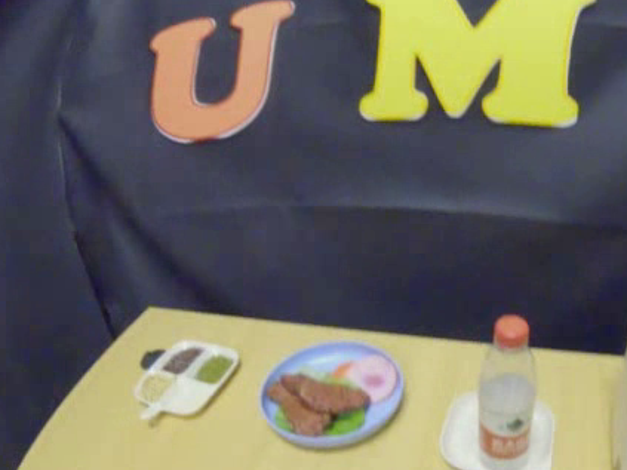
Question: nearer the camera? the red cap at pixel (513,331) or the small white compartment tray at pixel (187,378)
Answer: The red cap

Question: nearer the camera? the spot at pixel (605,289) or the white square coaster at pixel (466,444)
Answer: The white square coaster at pixel (466,444)

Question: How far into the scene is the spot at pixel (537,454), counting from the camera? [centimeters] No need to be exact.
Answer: 45 cm

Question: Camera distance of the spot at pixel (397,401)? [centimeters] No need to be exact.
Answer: 57 cm

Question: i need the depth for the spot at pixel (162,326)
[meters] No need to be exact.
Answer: 0.91 m

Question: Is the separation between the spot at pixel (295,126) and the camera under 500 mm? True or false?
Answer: False

